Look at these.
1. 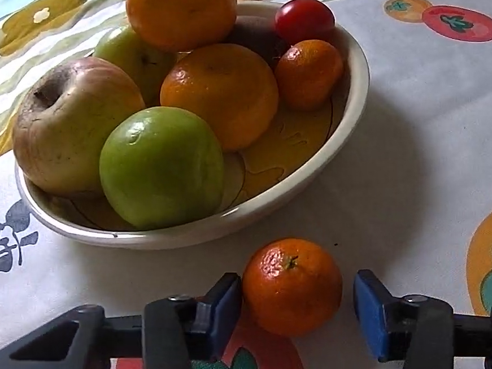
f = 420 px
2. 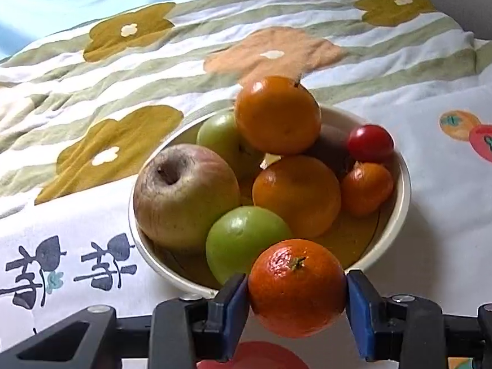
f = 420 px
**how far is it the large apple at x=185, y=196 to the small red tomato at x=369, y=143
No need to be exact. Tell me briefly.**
Around 13cm, point to point.

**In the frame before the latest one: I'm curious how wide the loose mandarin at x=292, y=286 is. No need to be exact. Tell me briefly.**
Close to 4cm.

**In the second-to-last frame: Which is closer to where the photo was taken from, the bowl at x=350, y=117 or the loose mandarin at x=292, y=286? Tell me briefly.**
The loose mandarin is nearer.

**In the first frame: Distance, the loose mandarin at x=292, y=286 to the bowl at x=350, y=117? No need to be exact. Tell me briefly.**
Just about 8cm.

